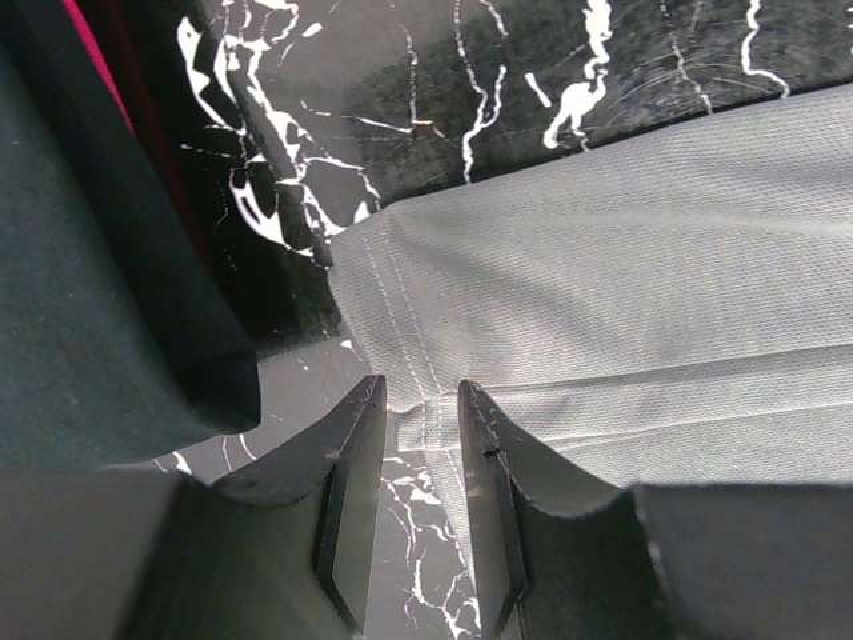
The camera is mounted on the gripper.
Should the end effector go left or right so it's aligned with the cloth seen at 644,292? right
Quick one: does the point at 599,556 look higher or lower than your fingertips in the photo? lower
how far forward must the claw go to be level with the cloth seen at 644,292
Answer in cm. 3.5
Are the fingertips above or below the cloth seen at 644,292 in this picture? below
